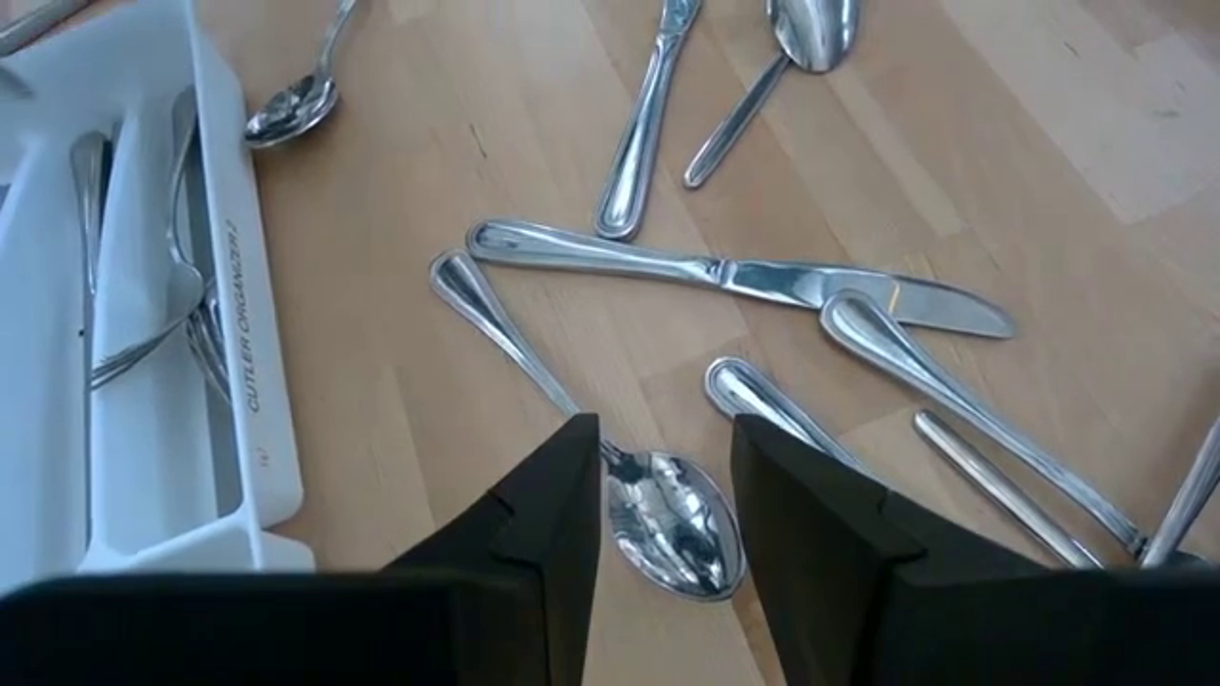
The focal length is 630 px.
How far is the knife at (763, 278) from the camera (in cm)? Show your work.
True size ≈ 21.7 cm
Opposite edges: (470, 234), (1007, 315)
Size in pixels = √((1007 − 470)² + (315 − 234)²) = 543 px
Depth = focal length × true size / size in pixels = 630 × 21.7 / 543 = 25.2 cm
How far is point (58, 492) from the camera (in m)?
0.258
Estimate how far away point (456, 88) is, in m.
0.311
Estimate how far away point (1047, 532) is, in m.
0.200
